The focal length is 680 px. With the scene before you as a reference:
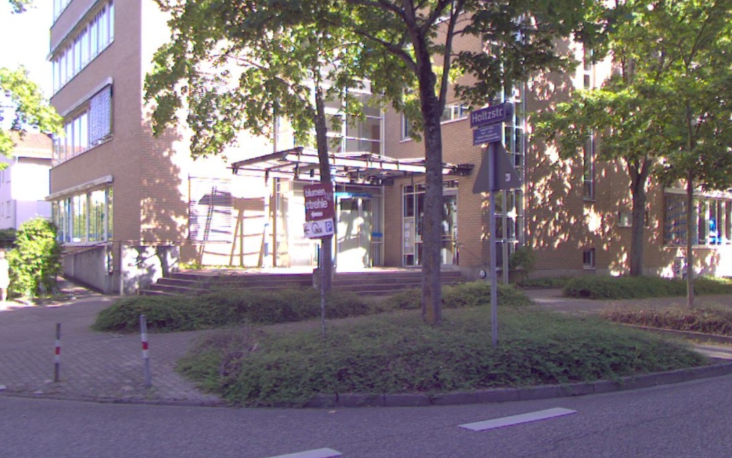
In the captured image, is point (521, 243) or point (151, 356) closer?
point (151, 356)

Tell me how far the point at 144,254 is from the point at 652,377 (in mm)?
15735

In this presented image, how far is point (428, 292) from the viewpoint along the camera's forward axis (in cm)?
988

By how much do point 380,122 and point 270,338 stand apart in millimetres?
19979

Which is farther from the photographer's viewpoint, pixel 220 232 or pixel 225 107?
pixel 220 232

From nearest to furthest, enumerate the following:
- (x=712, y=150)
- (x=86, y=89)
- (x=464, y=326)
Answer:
(x=464, y=326)
(x=712, y=150)
(x=86, y=89)

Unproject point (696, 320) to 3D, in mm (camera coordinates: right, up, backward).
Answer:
(6245, -1674, -13282)

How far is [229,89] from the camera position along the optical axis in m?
15.3

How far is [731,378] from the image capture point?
338 inches

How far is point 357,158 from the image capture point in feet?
70.4

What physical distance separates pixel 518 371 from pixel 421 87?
4260 millimetres

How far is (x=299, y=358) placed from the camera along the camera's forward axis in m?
7.76

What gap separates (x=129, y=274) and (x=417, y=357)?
14.4 meters

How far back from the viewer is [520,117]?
2546cm

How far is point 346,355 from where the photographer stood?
790 cm

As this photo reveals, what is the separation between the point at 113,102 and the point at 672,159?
1959 cm

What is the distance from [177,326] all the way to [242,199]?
537 inches

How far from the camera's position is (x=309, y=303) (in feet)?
46.0

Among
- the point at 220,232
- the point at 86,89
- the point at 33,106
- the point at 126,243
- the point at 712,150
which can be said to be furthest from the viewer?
the point at 86,89

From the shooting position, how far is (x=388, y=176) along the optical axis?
27521 mm

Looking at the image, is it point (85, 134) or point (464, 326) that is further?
point (85, 134)

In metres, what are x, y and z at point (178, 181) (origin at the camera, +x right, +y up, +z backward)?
(-6.77, 1.64, -23.93)

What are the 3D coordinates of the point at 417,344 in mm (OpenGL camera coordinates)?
(622, -1356, -8259)
